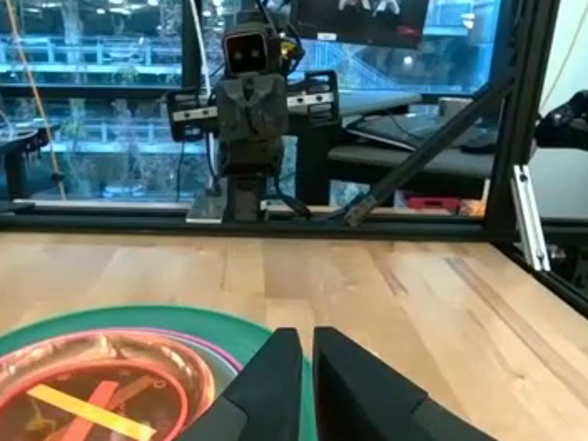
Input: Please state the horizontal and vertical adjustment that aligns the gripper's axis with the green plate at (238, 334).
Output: 0.9in left / 6.0in down
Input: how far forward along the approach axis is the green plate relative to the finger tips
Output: about 11.3in
